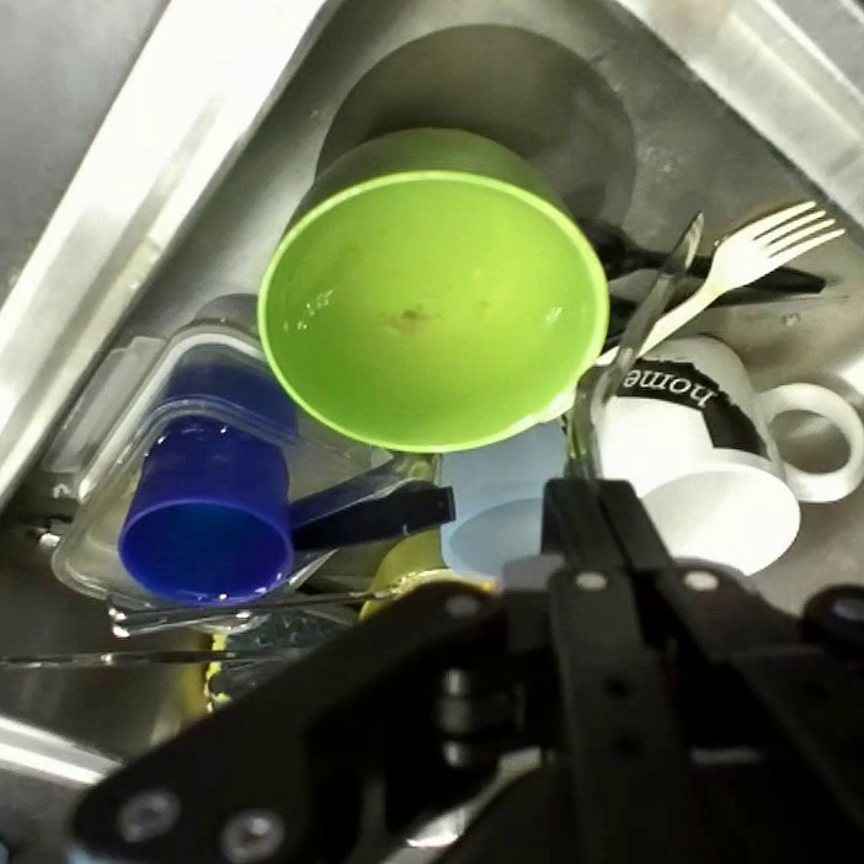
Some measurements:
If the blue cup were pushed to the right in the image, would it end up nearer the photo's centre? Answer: Yes.
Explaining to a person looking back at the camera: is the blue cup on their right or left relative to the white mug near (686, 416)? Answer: Right.
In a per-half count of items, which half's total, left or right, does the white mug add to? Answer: Right.
